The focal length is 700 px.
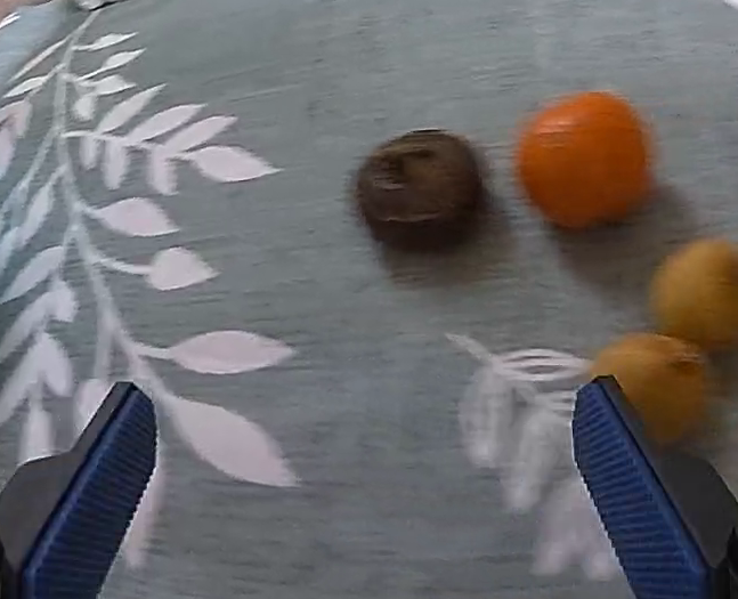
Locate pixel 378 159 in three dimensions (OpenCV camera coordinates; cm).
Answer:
(0.3, -4.2, 20.6)

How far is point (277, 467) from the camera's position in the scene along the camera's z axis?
0.182 metres

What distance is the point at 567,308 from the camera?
18.3cm

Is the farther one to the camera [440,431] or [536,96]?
[536,96]

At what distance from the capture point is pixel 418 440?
17.5 cm

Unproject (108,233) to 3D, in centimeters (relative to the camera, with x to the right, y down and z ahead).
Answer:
(-10.3, -2.5, 26.6)

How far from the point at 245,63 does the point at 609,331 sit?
208 millimetres

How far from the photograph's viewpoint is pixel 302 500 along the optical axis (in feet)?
0.573

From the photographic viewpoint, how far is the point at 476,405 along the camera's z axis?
6.90 inches

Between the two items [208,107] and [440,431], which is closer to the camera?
[440,431]

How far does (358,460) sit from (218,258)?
0.094m

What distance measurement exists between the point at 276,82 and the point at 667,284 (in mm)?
191

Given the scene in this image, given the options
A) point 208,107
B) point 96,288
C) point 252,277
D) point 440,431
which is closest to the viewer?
point 440,431

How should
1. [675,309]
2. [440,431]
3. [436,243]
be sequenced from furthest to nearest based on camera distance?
1. [436,243]
2. [440,431]
3. [675,309]

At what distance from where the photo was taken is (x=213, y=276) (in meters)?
0.232

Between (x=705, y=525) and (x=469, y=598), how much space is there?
3.15 inches

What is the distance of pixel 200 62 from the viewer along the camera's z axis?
0.316 m

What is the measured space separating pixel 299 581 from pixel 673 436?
0.305 feet

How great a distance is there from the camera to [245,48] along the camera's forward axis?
0.308 metres

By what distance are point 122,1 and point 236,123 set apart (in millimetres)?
216

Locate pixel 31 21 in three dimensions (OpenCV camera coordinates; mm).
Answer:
(-253, -200, 448)

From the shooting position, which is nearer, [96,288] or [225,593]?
[225,593]

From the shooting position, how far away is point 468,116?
236 millimetres
